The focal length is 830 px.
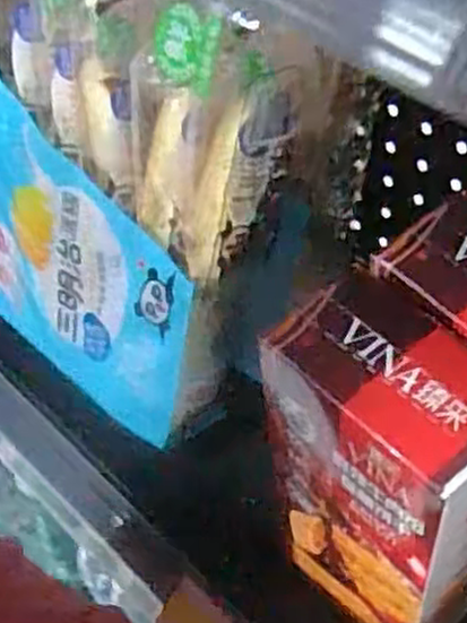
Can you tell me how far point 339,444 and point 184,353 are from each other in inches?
6.59

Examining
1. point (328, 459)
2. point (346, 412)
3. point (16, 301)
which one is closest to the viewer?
point (346, 412)

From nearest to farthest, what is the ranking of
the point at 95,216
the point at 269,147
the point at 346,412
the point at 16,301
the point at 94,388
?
the point at 346,412 → the point at 269,147 → the point at 95,216 → the point at 94,388 → the point at 16,301

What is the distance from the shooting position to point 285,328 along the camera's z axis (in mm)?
297

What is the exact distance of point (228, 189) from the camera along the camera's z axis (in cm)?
39.1

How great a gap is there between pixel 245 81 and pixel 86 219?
122 millimetres

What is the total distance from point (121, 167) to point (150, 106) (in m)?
0.034

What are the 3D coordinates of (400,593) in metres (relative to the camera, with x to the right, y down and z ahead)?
(0.069, 0.114, 0.322)

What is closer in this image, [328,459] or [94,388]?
[328,459]

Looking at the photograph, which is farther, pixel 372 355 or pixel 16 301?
pixel 16 301

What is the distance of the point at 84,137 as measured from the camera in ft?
1.488

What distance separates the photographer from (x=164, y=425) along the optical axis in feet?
1.523

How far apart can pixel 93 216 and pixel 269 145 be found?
109 millimetres

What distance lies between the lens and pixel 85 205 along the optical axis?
1.470ft

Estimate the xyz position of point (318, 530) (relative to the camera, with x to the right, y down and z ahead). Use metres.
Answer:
(0.038, 0.098, 0.361)

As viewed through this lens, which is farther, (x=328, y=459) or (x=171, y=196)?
(x=171, y=196)

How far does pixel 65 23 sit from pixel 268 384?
0.220m

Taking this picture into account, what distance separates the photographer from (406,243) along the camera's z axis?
0.317 metres

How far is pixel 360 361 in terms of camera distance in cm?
28.4

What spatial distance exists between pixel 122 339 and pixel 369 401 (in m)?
0.218

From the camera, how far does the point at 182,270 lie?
0.422m

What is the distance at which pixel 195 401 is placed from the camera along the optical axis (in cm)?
46.1

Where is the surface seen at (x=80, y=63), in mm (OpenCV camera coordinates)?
(-72, -114, 430)
